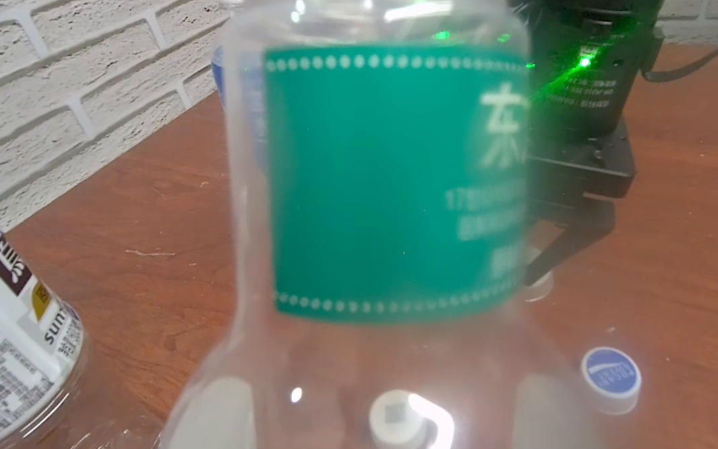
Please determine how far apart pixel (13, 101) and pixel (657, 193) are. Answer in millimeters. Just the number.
629

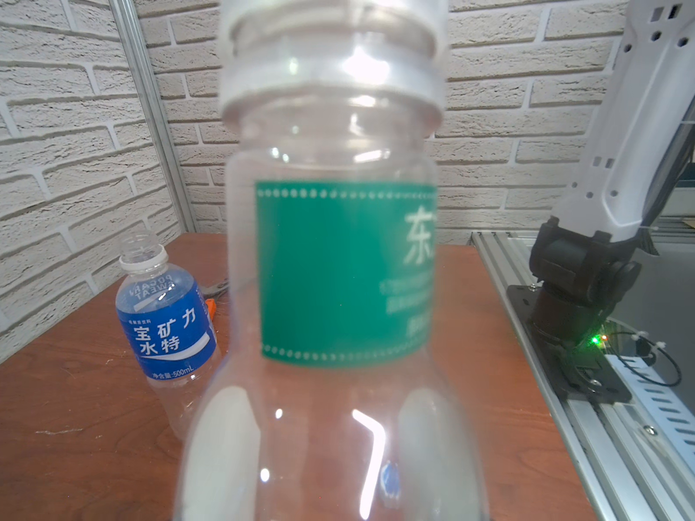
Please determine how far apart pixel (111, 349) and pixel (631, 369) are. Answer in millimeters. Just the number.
679

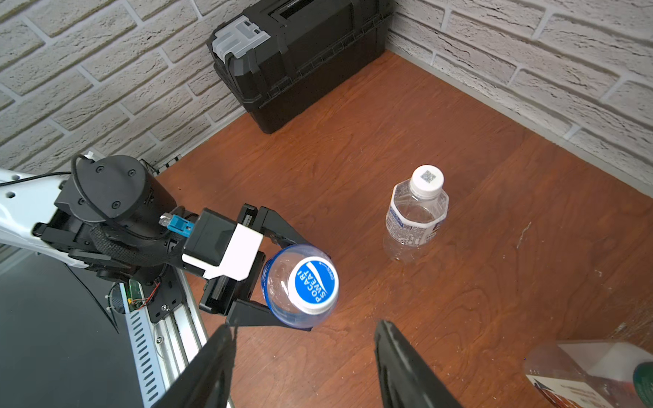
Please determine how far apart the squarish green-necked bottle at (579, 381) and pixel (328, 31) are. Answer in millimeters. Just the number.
614

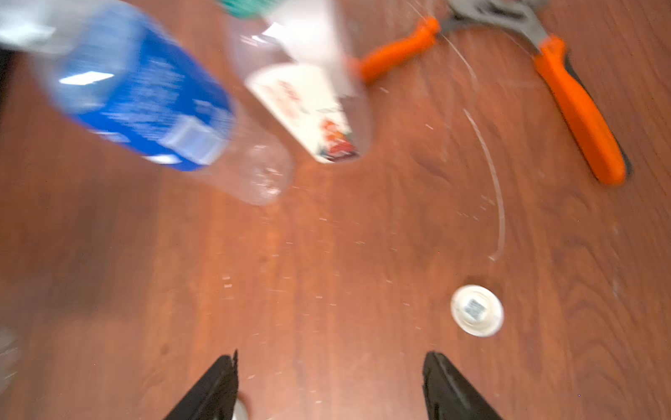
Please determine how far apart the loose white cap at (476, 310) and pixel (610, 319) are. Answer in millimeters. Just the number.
78

